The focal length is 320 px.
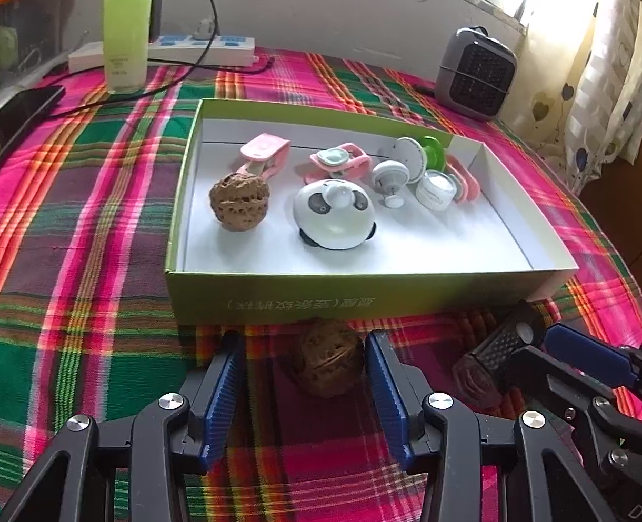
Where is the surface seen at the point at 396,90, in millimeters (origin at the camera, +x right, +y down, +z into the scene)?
(112, -244, 413)

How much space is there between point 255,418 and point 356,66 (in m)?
0.516

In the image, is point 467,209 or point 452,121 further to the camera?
point 452,121

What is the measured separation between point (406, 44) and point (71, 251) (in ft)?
2.184

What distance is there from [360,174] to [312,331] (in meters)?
0.130

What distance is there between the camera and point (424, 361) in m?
0.144

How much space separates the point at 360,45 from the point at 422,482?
2.162 ft

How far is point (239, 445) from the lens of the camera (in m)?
0.103

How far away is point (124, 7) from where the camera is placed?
0.184 metres

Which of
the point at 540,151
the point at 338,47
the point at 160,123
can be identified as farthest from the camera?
the point at 540,151

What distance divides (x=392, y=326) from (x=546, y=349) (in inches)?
3.55

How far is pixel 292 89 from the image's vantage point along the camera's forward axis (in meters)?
0.320

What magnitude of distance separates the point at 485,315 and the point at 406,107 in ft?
0.984

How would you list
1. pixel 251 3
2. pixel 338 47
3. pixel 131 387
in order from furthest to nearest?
pixel 338 47 > pixel 251 3 > pixel 131 387

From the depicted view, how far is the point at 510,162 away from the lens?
1.159 ft

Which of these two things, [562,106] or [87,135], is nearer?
[87,135]

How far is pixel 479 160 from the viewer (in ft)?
0.863

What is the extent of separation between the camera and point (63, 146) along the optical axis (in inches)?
7.07

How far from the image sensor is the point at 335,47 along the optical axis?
1.709ft

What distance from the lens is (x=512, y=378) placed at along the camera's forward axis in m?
0.118

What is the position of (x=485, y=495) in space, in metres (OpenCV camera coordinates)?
(0.076, 0.105, 0.103)

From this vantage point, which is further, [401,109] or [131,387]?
[401,109]

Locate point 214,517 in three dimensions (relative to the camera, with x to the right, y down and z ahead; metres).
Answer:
(-0.036, 0.090, 0.082)
